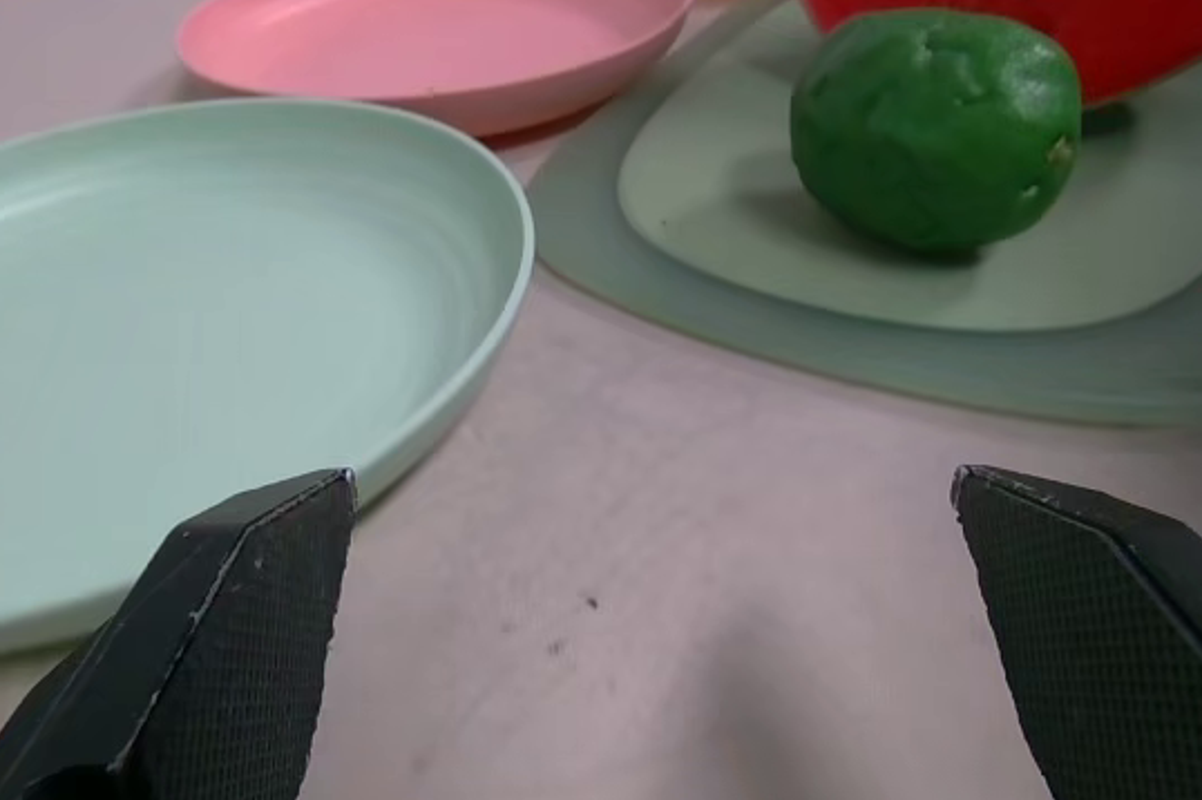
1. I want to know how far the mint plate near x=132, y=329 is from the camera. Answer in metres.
0.213 metres
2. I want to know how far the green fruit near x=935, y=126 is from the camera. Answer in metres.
0.183 metres
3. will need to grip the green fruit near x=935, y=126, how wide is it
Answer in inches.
2.4 inches
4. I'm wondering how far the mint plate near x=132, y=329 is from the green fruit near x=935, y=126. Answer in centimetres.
18.9 centimetres
